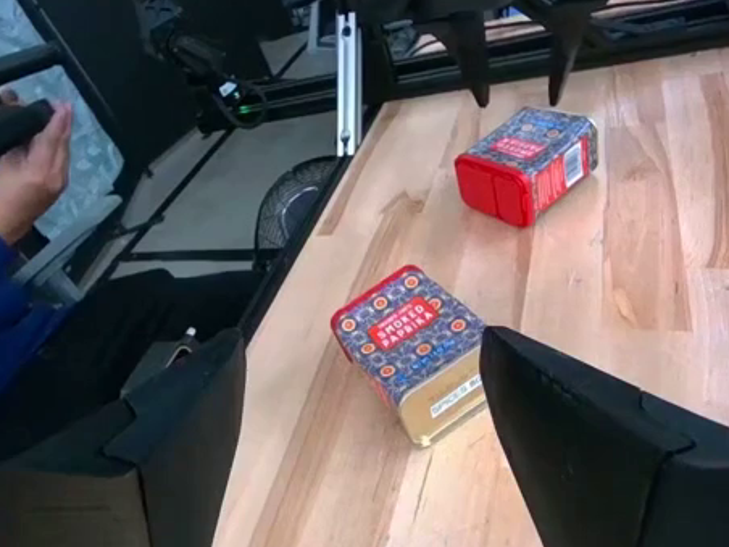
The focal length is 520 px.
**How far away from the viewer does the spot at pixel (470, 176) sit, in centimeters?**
39.5 centimeters

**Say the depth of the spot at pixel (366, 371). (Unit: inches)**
11.0 inches

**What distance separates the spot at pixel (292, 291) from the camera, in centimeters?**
41.2 centimeters

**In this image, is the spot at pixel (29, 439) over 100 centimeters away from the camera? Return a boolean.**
false

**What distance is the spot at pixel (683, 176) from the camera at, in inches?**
14.9 inches

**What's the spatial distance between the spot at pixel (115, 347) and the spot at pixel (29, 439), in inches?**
5.9 inches

